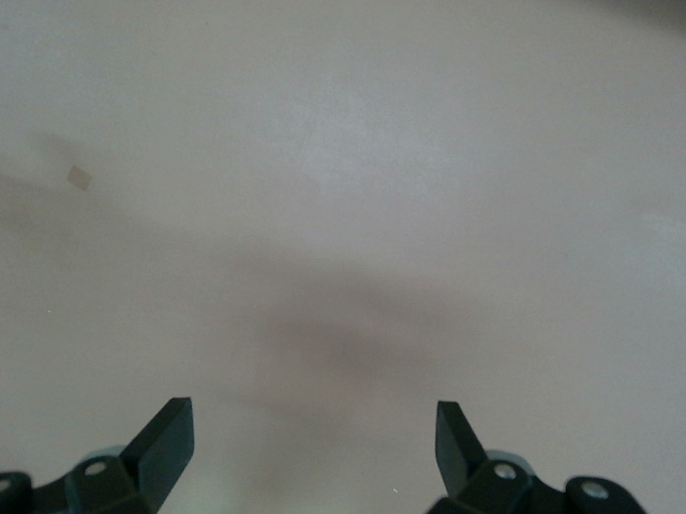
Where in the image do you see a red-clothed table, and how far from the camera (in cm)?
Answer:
This image doesn't seem to have a red-clothed table in it.
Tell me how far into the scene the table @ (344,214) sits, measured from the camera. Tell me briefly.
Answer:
Approximately 54.7 centimeters.
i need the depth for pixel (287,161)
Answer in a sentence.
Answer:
Pixel (287,161) sits about 53.8 centimeters away.
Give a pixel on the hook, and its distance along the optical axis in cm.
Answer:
I can't answer that: there isn't a hook in the photo.
